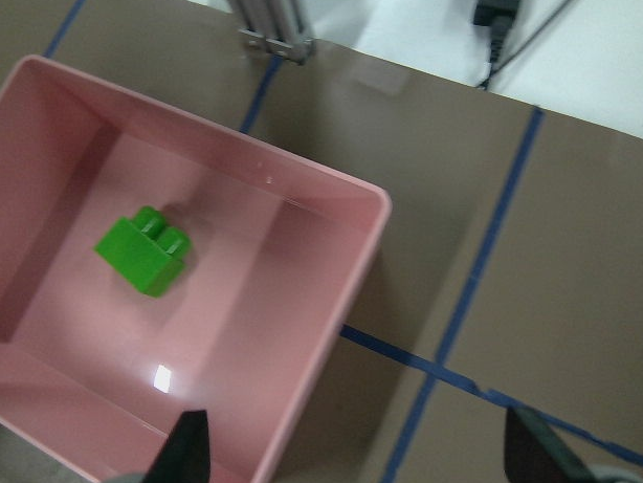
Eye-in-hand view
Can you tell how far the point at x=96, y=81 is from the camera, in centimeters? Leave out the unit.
36.8
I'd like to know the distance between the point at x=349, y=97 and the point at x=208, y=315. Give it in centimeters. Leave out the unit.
23.0
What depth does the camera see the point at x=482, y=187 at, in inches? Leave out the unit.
16.0
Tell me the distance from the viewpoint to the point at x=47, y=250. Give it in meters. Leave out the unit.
0.457
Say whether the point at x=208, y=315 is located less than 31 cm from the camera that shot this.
No
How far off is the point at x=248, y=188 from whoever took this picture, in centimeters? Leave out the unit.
43.7
